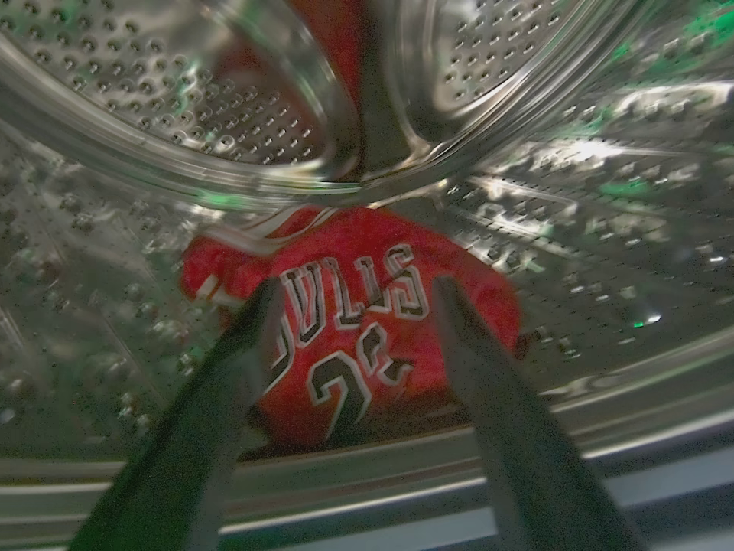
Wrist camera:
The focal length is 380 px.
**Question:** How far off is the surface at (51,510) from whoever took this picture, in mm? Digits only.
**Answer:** 117

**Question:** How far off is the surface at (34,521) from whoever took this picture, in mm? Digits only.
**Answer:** 113

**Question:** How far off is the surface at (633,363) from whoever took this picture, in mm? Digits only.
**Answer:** 188

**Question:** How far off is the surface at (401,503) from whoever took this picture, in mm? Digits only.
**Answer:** 169

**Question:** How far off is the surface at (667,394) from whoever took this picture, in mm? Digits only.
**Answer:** 163

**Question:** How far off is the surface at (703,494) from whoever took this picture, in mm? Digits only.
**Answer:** 137

